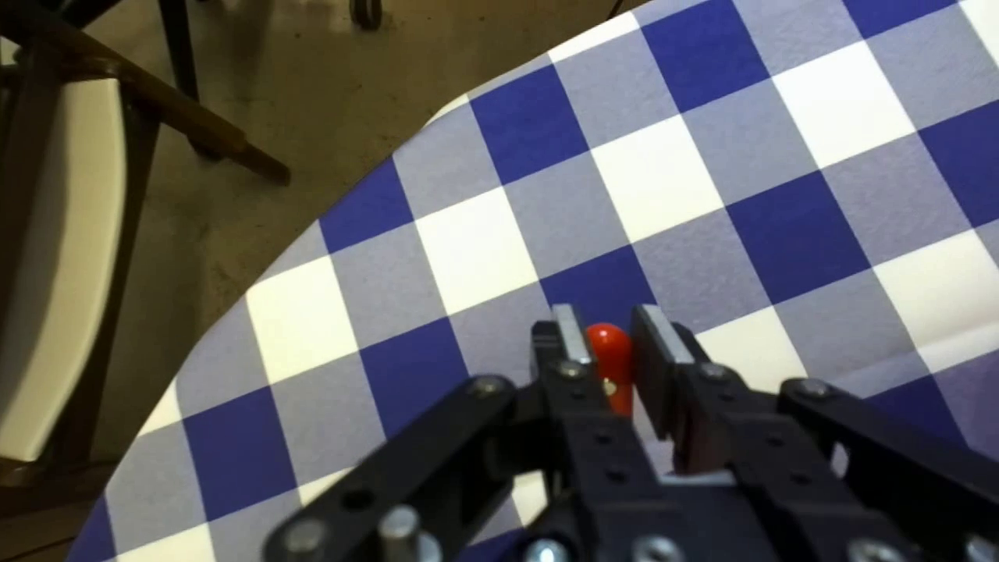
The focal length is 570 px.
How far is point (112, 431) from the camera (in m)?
1.03
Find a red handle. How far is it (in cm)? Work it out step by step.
Location: (609, 343)
Edge pixels: (603, 323), (632, 412)
Size in the image = √((632 − 603)² + (412 − 323)²) = 94 px
True size ≈ 2.6 cm
Depth = focal length × true size ÷ size in the image = 570 × 2.6 ÷ 94 = 15.8 cm
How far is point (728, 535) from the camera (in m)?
0.09
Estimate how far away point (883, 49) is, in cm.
23.6
